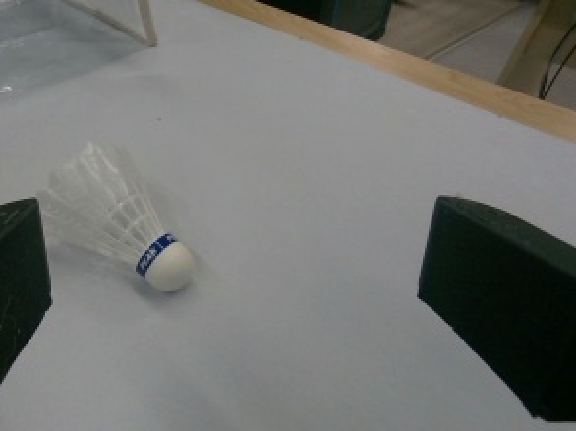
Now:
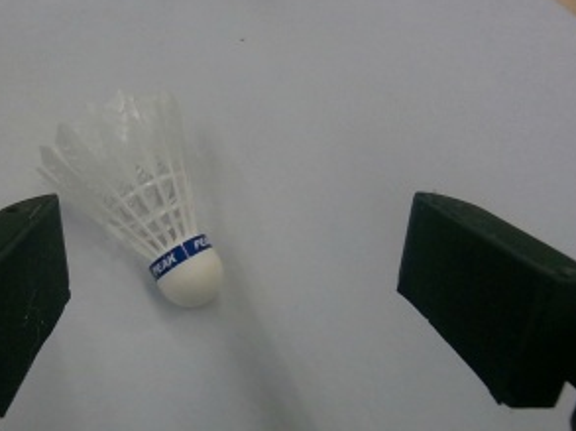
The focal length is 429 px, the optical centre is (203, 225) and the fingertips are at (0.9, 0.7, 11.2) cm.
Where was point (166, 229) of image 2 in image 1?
[143, 233]
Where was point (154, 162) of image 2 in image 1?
[123, 186]
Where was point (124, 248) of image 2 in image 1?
[112, 268]
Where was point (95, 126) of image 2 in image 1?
[75, 168]
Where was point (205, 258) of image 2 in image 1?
[176, 248]
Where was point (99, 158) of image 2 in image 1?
[83, 189]
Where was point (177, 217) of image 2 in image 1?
[149, 222]
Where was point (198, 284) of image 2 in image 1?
[175, 268]
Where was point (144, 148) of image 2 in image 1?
[114, 177]
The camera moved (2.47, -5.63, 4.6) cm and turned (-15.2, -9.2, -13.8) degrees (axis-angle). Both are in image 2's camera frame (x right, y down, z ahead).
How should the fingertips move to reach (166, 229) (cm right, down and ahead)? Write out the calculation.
Same point in image 1: (143, 233)
Lens distortion: small
Without the rotation = (143, 233) rotated by (15.2, 9.2, 13.8) degrees = (225, 112)
Shift in y = 112 - 229 = -117 px
Pixels from centre = 112 - 225 = -113 px
Depth = (focal length * move down - pixels from centre * move ahead) / shift = (429 * (-5.63) - (-113) * 4.6) / (-117) = (-2415.27 - (-519.8)) / (-117) = -1895.47 / (-117) = 16.2 cm
Right of the camera = (x - centre x) * depth / focal length = (166 - 203) * 16.2 / 429 = -1.4 cm
Down from the camera = (y - centre y) * depth / focal length = (229 - 225) * 16.2 / 429 = 0.2 cm
Offset = (right, down, depth) - fingertips = (-1.4, 0.2, 16.2) - (0.9, 0.7, 11.2) = (-2.3, -0.5, 5.0) cm
Would the fingertips close on that exact spot? no
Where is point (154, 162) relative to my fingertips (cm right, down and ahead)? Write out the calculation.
Same point in image 1: (123, 186)
Lens distortion: small
Without the rotation = (123, 186) rotated by (15.2, 9.2, 13.8) degrees = (216, 57)
Shift in y = 57 - 162 = -105 px
Pixels from centre = 57 - 225 = -168 px
Depth = (focal length * move down - pixels from centre * move ahead) / shift = (429 * (-5.63) - (-168) * 4.6) / (-105) = (-2415.27 - (-772.8)) / (-105) = -1642.47 / (-105) = 15.6 cm
Right of the camera = (x - centre x) * depth / focal length = (154 - 203) * 15.6 / 429 = -1.8 cm
Down from the camera = (y - centre y) * depth / focal length = (162 - 225) * 15.6 / 429 = -2.3 cm
Offset = (right, down, depth) - fingertips = (-1.8, -2.3, 15.6) - (0.9, 0.7, 11.2) = (-2.7, -3.0, 4.4) cm
Would the fingertips close on that exact spot? no
